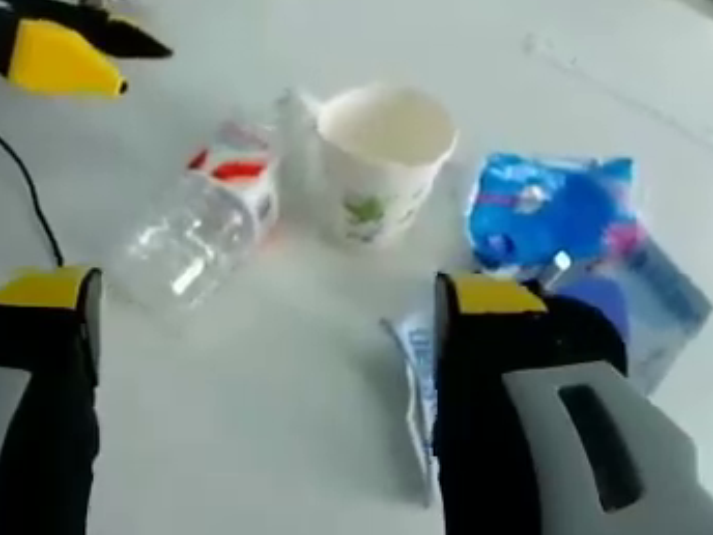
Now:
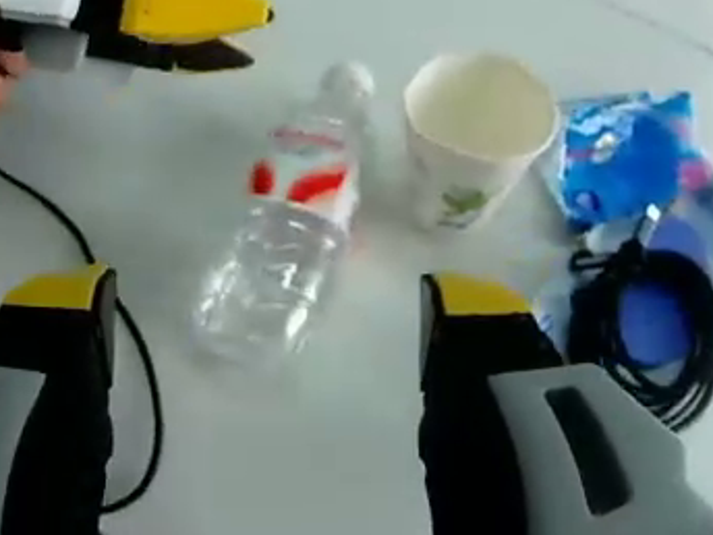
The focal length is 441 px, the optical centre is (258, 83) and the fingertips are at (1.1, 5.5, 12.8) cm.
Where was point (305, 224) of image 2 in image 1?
[218, 196]
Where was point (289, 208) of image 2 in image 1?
[209, 182]
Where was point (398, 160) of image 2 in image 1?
[320, 173]
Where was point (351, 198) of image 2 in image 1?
[265, 188]
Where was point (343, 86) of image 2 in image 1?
[294, 107]
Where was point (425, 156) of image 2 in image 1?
[326, 159]
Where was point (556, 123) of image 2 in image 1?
[454, 146]
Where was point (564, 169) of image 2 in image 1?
[475, 207]
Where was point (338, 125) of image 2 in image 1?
[269, 130]
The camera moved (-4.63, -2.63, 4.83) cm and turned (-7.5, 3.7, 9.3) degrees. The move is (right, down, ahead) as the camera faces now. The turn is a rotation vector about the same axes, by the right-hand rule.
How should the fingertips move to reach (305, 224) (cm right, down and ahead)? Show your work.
In image 1: (218, 196)
Lens distortion: small
Without the rotation = (218, 196) rotated by (7.5, -3.7, -9.3) degrees = (204, 144)
Disparity in x = 204 - 305 = -101 px
Pixels from centre = 204 - 258 = -54 px
Depth = (focal length × move right - pixels from centre × move ahead) / disparity = (441 × (-4.63) - (-54) × 4.83) / (-101) = (-2041.83 - (-260.82)) / (-101) = -1781.01 / (-101) = 17.6 cm
Right of the camera ≈ 2.0 cm
Down from the camera ≈ 5.9 cm
From the fingertips = (right, down, depth) - fingertips = (2.0, 5.9, 17.6) - (1.1, 5.5, 12.8) = (0.9, 0.4, 4.8) cm
Would closing now pinch that exact spot? no
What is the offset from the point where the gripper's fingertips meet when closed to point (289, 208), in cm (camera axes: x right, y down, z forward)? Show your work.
In image 1: (209, 182)
Lens distortion: small
Without the rotation = (209, 182) rotated by (7.5, -3.7, -9.3) degrees = (193, 132)
Disparity in x = 193 - 289 = -96 px
Pixels from centre = 193 - 258 = -65 px
Depth = (focal length × move right - pixels from centre × move ahead) / disparity = (441 × (-4.63) - (-65) × 4.83) / (-96) = (-2041.83 - (-313.95)) / (-96) = -1727.88 / (-96) = 18.0 cm
Right of the camera ≈ 1.3 cm
Down from the camera ≈ 5.3 cm
From the fingertips = (right, down, depth) - fingertips = (1.3, 5.3, 18.0) - (1.1, 5.5, 12.8) = (0.2, -0.2, 5.2) cm
Would closing now pinch that exact spot? no
